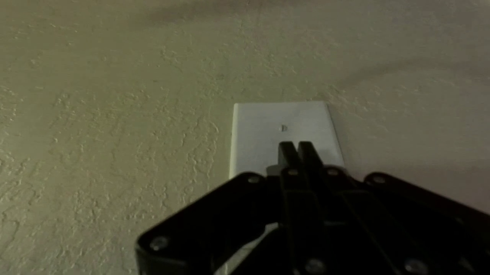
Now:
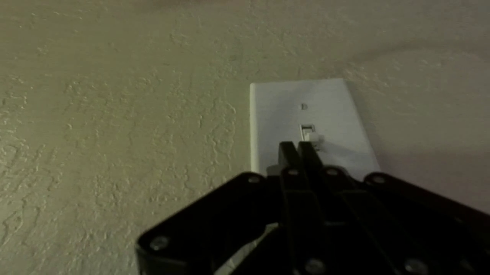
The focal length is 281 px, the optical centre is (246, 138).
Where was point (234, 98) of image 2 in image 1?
[218, 117]
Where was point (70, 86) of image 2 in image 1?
[60, 100]
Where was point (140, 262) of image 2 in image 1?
on the gripper
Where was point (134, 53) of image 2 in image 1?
[124, 68]
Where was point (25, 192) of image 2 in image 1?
[6, 205]
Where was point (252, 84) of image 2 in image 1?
[236, 104]
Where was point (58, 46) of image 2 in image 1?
[51, 58]
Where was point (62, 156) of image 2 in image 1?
[46, 170]
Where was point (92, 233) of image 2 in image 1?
[68, 249]
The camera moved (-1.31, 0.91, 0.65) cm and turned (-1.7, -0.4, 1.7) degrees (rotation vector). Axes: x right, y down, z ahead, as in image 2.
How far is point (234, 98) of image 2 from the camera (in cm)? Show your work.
Same point in image 1: (218, 117)
Lens distortion: small
Corrected for the turn = (218, 117) rotated by (1.7, 0.4, -1.7) degrees = (219, 109)
Parallax in x = 219 - 234 = -15 px
Pixels from centre = 219 - 246 = -27 px
Depth = (focal length * move right - pixels from centre * move ahead) / parallax = (281 * (-1.31) - (-27) * 0.65) / (-15) = (-368.11 - (-17.55)) / (-15) = -350.56 / (-15) = 23.4 cm
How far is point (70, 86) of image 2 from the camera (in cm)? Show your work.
Same point in image 1: (60, 100)
Lens distortion: small
Corrected for the turn = (60, 100) rotated by (1.7, 0.4, -1.7) degrees = (61, 97)
Parallax in y = 97 - 86 = 11 px
Pixels from centre = 97 - 138 = -41 px
Depth = (focal length * move down - pixels from centre * move ahead) / parallax = (281 * 0.91 - (-41) * 0.65) / 11 = (255.71 - (-26.65)) / 11 = 282.36 / 11 = 25.7 cm
